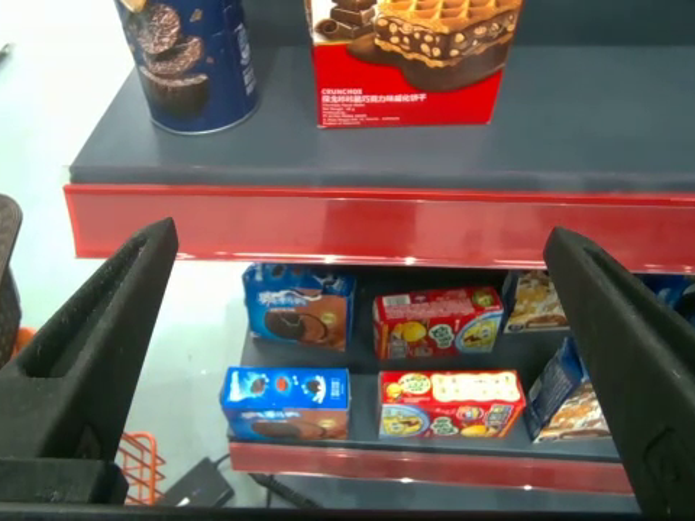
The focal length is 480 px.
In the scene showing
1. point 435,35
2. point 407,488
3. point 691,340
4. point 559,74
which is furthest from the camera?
point 407,488

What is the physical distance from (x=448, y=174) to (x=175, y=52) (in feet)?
0.457

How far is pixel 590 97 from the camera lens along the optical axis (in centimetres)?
26.7

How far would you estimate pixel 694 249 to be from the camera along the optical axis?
0.773ft

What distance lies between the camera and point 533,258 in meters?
0.240

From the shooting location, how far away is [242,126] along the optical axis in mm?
251

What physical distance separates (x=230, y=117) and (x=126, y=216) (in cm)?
7.4

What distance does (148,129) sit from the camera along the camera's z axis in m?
0.251

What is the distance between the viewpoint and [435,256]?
241mm

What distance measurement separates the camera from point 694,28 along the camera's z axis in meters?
0.314

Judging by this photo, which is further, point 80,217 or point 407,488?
point 407,488

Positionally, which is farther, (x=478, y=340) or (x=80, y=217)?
(x=478, y=340)

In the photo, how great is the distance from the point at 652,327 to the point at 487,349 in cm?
48.3

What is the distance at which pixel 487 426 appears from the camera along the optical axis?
0.483 meters

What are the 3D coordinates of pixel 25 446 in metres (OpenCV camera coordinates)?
(-0.047, 0.027, 0.065)

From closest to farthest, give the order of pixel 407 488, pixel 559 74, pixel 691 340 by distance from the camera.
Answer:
pixel 691 340, pixel 559 74, pixel 407 488

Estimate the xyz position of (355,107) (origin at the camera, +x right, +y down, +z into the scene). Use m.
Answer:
(0.004, -0.077, 0.242)

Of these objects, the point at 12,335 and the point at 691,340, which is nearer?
the point at 691,340

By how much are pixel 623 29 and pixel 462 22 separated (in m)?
0.169

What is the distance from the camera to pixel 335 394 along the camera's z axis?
455 mm

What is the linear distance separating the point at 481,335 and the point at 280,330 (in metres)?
0.230

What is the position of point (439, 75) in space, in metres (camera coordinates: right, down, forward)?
(0.044, -0.089, 0.231)

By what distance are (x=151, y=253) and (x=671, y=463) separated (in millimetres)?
111
